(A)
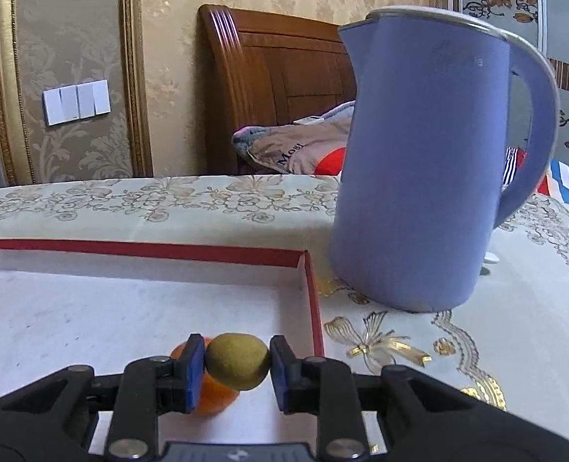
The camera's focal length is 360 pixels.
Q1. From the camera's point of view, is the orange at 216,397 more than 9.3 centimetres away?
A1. yes

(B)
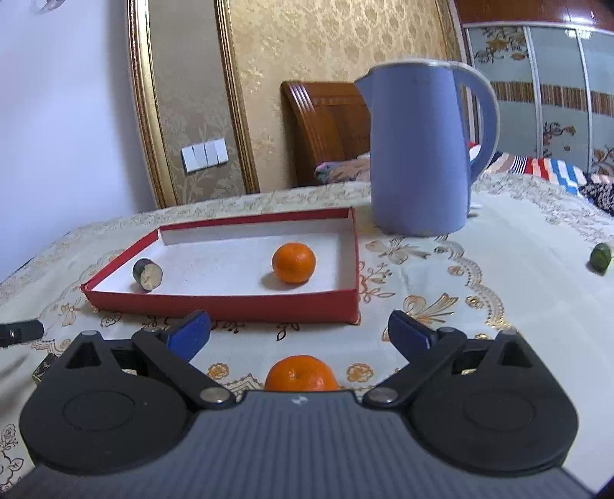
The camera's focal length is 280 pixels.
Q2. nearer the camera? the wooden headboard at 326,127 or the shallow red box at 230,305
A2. the shallow red box

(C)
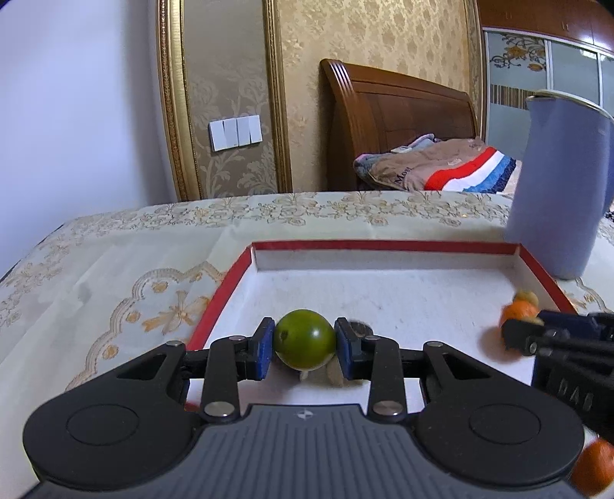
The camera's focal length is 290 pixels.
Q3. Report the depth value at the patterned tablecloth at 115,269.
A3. 34.2 centimetres

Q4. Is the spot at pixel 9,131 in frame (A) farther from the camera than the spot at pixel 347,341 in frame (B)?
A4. yes

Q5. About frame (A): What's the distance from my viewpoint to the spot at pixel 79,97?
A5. 79.1 centimetres

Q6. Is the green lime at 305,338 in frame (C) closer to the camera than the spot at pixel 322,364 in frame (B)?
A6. yes

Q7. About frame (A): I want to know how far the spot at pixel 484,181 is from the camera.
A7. 25.9 centimetres

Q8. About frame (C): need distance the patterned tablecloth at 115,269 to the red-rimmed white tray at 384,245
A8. 35.5 centimetres

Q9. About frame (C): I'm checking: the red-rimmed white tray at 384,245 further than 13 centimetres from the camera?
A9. yes

